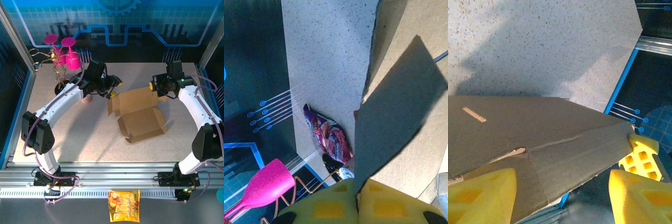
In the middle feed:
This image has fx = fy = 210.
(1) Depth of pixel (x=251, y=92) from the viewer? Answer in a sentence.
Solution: The distance from the camera to pixel (x=251, y=92) is 51.7 centimetres.
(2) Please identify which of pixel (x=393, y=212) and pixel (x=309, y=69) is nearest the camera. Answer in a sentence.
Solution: Of pixel (x=393, y=212) and pixel (x=309, y=69), the camera is closer to pixel (x=393, y=212).
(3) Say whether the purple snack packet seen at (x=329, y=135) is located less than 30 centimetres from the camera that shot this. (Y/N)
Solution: N
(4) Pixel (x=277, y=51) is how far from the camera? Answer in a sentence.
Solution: From the viewpoint of this photo, pixel (x=277, y=51) is 49.4 centimetres away.
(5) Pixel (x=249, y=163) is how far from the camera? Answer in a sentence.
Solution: The z-distance from the camera to pixel (x=249, y=163) is 69.9 centimetres.
